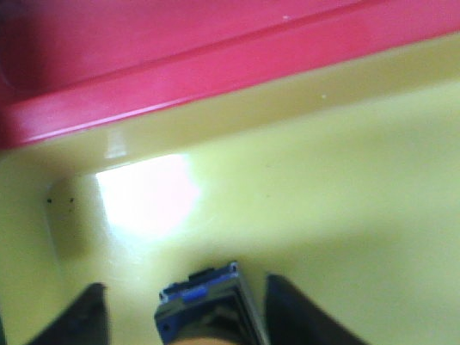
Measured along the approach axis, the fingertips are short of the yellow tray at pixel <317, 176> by 2.3 in.
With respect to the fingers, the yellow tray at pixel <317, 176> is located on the right.
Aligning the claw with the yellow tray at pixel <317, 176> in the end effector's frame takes 2.0 in right and 0.8 in up.
